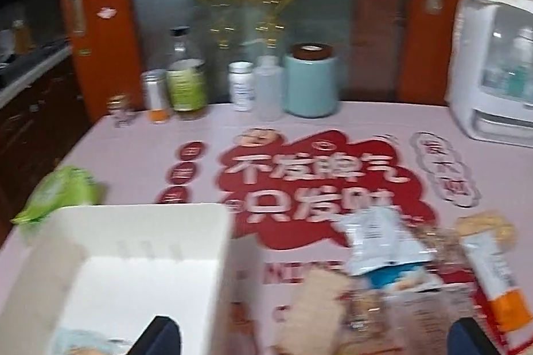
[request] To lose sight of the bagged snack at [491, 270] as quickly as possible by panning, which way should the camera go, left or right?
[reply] left
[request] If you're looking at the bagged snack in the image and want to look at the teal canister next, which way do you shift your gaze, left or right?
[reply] left
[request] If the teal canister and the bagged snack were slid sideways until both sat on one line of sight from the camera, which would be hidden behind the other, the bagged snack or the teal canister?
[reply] the teal canister
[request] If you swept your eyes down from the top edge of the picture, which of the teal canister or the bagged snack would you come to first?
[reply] the teal canister
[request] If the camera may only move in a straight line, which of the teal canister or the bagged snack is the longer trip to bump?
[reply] the teal canister
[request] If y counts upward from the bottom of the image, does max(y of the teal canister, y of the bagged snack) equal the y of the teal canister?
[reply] yes
